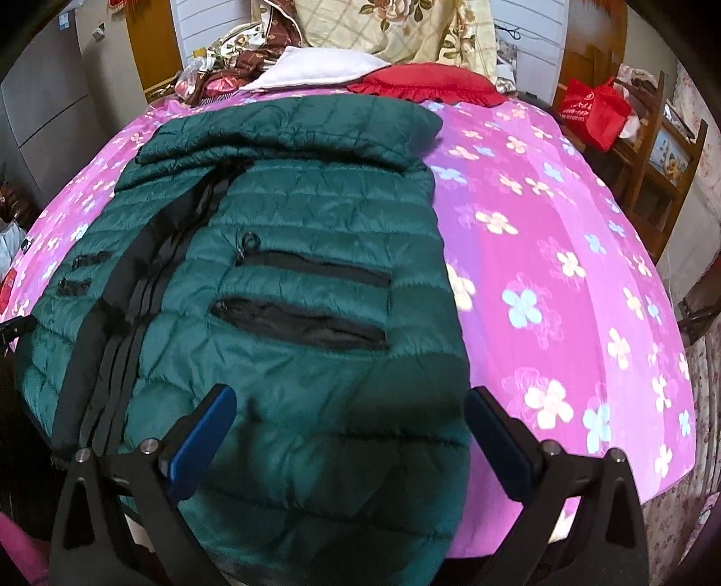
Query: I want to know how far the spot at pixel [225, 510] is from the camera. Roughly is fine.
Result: Roughly 9 centimeters.
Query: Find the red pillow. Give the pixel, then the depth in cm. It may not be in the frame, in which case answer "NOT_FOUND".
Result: [424, 85], 47 centimeters
